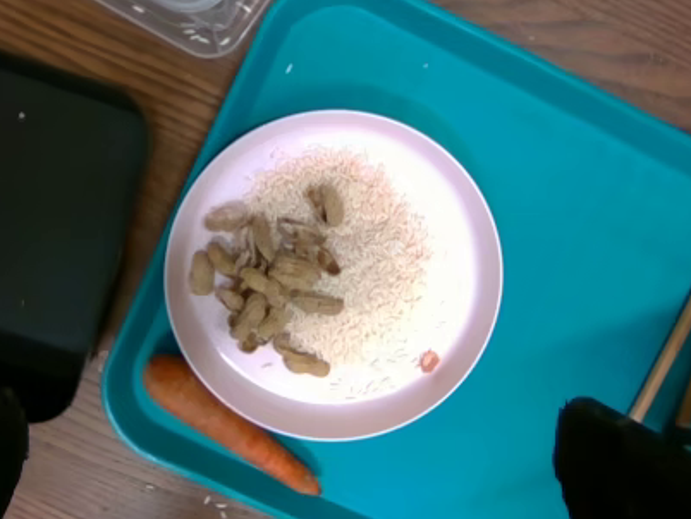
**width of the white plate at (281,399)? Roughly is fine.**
187mm.

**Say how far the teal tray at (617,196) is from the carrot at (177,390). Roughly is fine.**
275mm.

